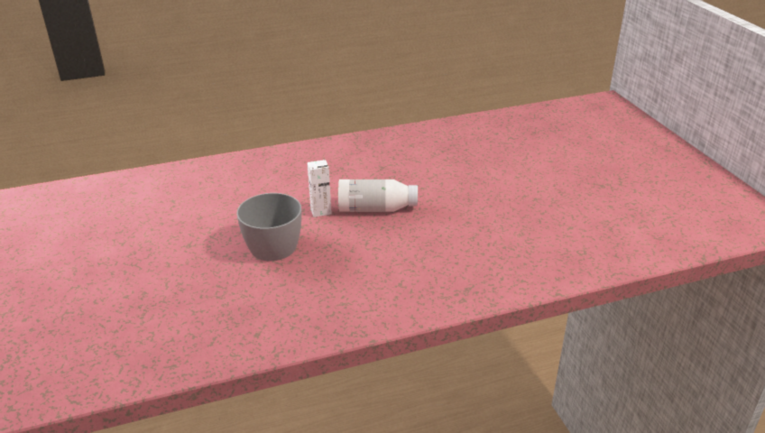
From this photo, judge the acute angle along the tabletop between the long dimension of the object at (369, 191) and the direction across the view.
about 1°
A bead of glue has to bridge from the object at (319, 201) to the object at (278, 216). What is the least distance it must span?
about 44 mm
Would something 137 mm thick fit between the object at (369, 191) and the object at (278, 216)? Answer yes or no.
no
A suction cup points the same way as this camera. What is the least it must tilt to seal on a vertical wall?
about 34°
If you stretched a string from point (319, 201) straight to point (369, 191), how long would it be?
about 73 mm
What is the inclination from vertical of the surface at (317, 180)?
about 0°
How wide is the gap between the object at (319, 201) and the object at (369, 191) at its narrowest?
about 12 mm
